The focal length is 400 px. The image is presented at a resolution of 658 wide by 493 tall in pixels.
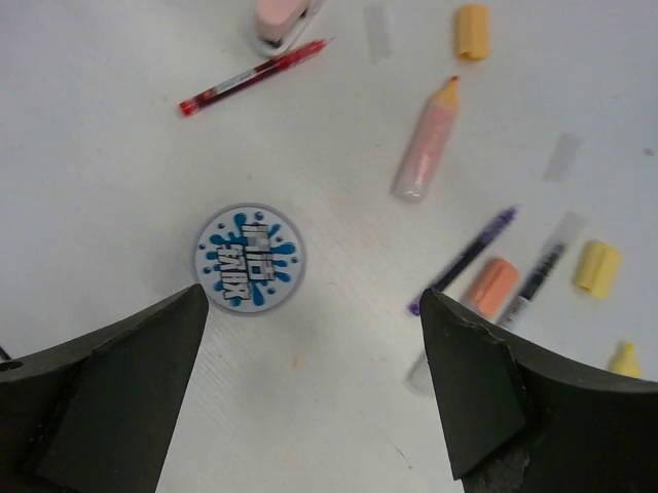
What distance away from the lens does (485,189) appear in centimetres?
31.8

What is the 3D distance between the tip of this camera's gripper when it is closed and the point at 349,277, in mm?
153

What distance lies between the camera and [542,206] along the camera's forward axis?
325 mm

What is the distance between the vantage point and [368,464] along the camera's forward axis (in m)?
0.301

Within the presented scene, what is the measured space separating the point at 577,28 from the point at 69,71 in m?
0.397

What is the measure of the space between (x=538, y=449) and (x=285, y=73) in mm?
291

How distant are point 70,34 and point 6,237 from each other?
0.147 metres

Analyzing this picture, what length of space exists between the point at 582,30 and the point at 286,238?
31.5cm

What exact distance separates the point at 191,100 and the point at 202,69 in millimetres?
27

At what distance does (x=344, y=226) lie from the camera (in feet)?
0.989

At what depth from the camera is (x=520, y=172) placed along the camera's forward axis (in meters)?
0.323

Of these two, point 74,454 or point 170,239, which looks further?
point 170,239

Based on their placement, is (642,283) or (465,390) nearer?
(465,390)

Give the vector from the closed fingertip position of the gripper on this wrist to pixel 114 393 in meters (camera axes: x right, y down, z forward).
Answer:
(-0.041, 0.015, -0.062)

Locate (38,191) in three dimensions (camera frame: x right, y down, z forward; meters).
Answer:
(-0.199, -0.042, 0.272)

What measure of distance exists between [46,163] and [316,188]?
18.6 centimetres

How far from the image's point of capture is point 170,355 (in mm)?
119

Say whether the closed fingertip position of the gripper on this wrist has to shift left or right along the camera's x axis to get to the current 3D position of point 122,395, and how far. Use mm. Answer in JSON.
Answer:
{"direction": "left", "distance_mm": 41}

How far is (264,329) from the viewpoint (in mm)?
292

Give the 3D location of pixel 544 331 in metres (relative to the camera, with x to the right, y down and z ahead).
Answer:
(0.174, 0.064, 0.323)

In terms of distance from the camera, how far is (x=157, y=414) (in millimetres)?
111

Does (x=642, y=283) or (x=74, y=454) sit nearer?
(x=74, y=454)

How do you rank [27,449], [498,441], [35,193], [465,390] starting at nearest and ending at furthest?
[27,449]
[498,441]
[465,390]
[35,193]

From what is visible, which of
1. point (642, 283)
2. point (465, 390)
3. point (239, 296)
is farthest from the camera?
point (642, 283)

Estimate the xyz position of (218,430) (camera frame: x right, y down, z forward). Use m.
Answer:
(-0.079, 0.128, 0.286)

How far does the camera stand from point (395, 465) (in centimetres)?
30.4

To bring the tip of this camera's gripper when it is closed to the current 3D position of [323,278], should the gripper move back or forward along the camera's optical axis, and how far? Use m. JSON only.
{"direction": "forward", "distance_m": 0.149}
